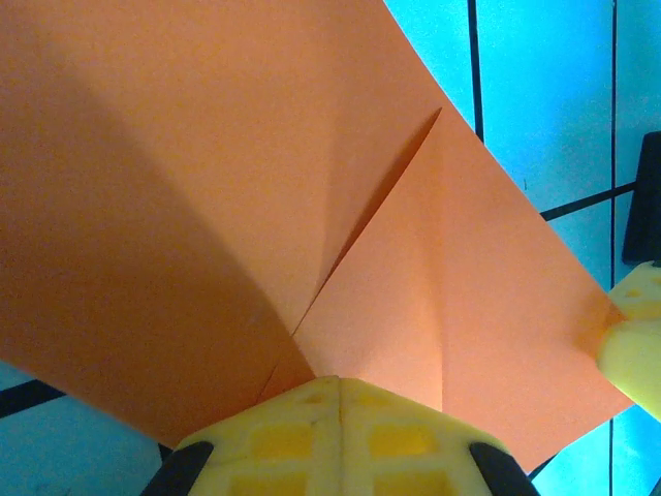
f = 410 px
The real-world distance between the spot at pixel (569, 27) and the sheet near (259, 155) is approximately five inches.
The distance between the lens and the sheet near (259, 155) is three inches.
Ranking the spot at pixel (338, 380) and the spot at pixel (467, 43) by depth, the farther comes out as the spot at pixel (467, 43).
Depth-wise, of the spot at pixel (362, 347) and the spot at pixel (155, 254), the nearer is the spot at pixel (155, 254).
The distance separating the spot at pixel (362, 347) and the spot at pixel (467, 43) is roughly three inches.
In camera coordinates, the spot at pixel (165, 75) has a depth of three inches.
